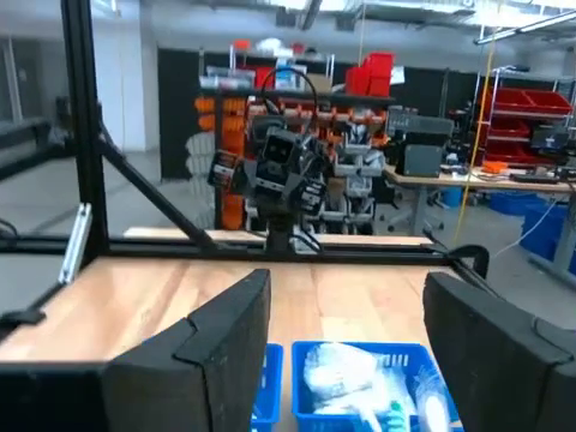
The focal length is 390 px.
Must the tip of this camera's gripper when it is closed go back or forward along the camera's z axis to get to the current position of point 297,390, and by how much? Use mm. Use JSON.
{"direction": "forward", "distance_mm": 255}

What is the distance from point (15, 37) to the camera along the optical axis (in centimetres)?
448.7

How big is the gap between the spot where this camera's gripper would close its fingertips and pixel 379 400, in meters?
0.289

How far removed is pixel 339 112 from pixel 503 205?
265.1 cm

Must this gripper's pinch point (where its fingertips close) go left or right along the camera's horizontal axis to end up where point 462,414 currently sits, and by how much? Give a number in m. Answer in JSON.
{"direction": "right", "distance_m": 0.022}

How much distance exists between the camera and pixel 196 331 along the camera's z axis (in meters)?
0.068

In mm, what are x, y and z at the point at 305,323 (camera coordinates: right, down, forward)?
(27, 161, 579)

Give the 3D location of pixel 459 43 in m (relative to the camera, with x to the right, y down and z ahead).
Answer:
(2.156, -2.168, 4.754)

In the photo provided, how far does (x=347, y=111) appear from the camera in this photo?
7.341 feet

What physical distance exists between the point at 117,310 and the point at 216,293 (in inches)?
6.01

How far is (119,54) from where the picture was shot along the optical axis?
14.813 ft

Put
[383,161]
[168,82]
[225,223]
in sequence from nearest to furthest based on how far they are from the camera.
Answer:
1. [383,161]
2. [225,223]
3. [168,82]

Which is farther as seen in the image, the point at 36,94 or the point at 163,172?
the point at 36,94

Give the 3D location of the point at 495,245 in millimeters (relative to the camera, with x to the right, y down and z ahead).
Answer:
(1750, 249, 3174)

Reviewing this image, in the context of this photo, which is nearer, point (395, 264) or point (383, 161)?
point (395, 264)

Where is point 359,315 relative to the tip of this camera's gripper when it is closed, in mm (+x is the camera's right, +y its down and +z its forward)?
(98, 138, 498)

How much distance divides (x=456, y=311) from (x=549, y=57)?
5760 mm

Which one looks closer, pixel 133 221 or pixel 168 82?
pixel 133 221

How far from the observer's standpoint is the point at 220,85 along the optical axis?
97.66 inches

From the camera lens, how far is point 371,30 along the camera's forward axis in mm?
4702

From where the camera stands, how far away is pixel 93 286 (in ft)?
2.159

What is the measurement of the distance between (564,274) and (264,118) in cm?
291.1

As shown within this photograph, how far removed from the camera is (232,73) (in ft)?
8.952

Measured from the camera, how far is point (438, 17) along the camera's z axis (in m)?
4.644

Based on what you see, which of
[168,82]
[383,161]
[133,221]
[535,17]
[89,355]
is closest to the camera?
[89,355]

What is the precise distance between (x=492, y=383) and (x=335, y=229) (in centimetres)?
238.8

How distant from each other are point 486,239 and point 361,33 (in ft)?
9.430
